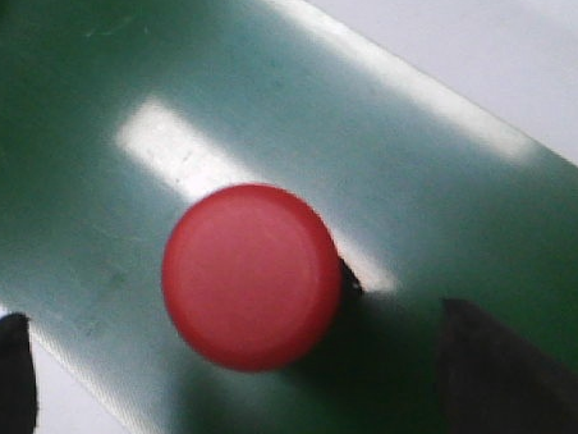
Along the camera's viewing axis, the red-capped button at x=252, y=272 is 12 cm out.
